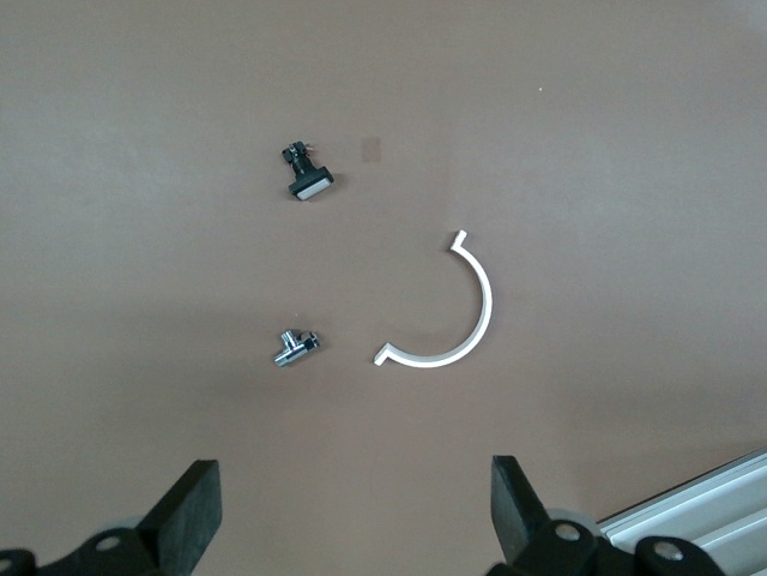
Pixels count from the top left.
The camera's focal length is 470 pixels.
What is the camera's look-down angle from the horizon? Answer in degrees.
84
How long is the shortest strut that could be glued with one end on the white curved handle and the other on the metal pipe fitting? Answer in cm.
7
